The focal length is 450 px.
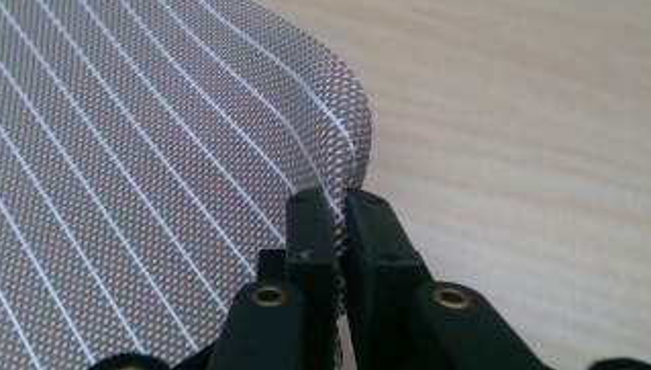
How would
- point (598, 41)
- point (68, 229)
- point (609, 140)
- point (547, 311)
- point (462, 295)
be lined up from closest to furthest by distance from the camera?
point (462, 295)
point (68, 229)
point (547, 311)
point (609, 140)
point (598, 41)

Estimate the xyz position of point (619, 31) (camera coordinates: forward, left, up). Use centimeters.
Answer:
(21.6, -13.5, 7.0)

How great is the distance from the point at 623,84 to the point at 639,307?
0.326 ft

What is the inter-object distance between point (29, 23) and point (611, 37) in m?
0.258

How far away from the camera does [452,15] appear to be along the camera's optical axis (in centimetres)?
21.5

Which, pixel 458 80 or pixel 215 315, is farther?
pixel 458 80

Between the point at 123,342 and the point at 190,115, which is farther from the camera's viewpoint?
the point at 190,115

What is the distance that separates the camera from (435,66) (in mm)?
197

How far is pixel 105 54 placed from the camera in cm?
17.0

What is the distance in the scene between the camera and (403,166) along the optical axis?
16.9cm

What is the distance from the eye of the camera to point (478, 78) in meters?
0.195

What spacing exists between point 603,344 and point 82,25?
222mm

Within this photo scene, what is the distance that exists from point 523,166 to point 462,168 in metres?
0.024

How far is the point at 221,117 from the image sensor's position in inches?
6.10

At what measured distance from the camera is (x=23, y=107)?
15.7 centimetres

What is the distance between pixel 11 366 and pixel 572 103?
8.32 inches

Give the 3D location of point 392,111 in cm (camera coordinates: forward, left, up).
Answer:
(18.2, -2.7, 3.0)

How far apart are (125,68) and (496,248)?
15.2 cm

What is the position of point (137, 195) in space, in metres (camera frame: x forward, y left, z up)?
(0.131, 0.057, -0.003)

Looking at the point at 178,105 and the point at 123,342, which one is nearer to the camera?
the point at 123,342

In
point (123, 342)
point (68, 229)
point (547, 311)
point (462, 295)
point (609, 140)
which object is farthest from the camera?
point (609, 140)

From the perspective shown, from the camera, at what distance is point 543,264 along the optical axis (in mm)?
153

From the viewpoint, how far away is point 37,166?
5.45 inches
